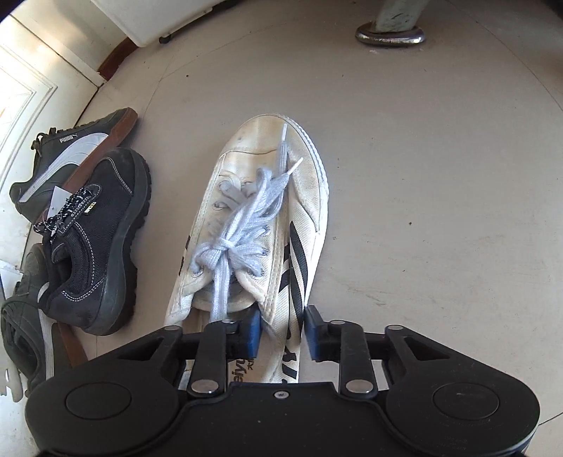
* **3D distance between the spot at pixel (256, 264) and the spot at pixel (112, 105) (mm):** 698
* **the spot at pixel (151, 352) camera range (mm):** 75
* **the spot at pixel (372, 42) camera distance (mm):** 220
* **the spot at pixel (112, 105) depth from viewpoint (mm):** 511
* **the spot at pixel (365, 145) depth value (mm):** 182
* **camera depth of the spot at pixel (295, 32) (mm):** 289
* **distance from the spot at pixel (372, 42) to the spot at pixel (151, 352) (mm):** 339
